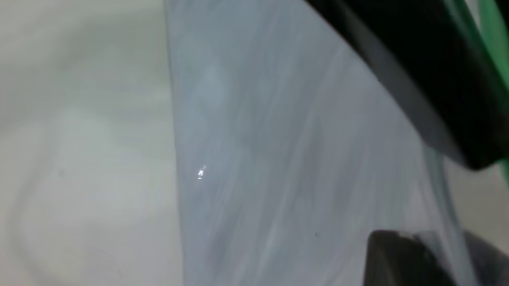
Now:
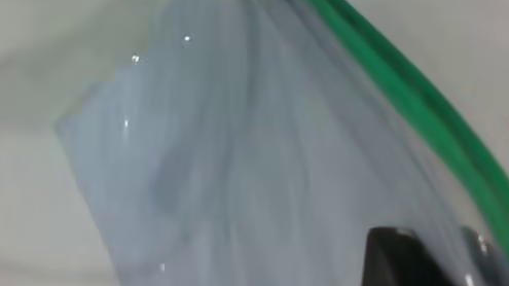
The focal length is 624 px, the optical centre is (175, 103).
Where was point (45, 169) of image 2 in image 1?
[124, 133]
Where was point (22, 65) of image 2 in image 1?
[104, 18]
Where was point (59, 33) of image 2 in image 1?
out of view
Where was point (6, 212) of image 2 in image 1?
[79, 172]
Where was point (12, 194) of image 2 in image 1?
[87, 155]
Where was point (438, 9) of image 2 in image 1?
out of view
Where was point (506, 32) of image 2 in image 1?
out of view
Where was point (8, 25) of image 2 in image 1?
out of view
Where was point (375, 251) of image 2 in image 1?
on the gripper
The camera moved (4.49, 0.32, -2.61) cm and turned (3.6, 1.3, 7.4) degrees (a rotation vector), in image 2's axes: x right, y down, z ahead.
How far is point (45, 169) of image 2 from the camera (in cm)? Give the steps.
Same point in image 1: (124, 133)
Lens distortion: small
With the camera's turn undone = (124, 133) rotated by (-3.6, -1.3, -7.4) degrees = (116, 180)
Shift in x = 116 - 45 = 71 px
Pixels from centre = 116 - 175 = -59 px
Depth = (focal length * move right - pixels from centre * move ahead) / shift = (624 * 4.49 - (-59) * (-2.61)) / 71 = (2801.76 - 153.99) / 71 = 2647.77 / 71 = 37.3 cm
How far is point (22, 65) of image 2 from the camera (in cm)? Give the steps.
Same point in image 1: (104, 18)
Lens distortion: small
With the camera's turn undone = (104, 18) rotated by (-3.6, -1.3, -7.4) degrees = (82, 68)
Shift in x = 82 - 22 = 60 px
Pixels from centre = 82 - 175 = -93 px
Depth = (focal length * move right - pixels from centre * move ahead) / shift = (624 * 4.49 - (-93) * (-2.61)) / 60 = (2801.76 - 242.73) / 60 = 2559.03 / 60 = 42.7 cm
